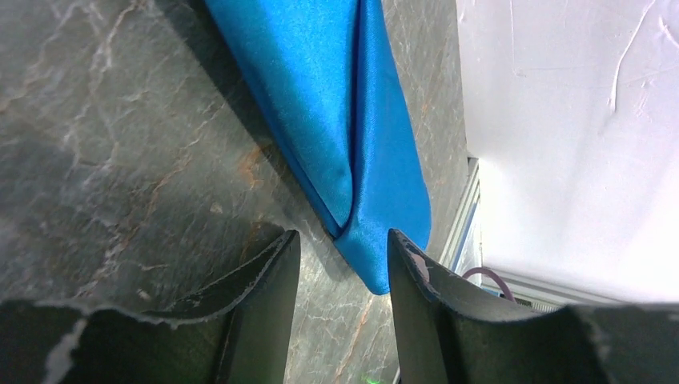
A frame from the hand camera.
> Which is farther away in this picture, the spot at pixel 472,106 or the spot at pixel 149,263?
The spot at pixel 472,106, it's more distant.
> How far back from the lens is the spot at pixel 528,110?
Maybe 38.4 cm.
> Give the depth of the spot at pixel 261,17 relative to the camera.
The depth is 9.6 cm.
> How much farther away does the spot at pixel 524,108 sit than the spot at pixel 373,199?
by 22.4 cm
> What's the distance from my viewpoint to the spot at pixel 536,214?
Approximately 50.1 cm.
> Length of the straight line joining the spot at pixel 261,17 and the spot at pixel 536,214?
Best guess: 51.1 cm.
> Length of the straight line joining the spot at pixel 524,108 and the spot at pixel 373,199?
Straight line: 30.9 cm.
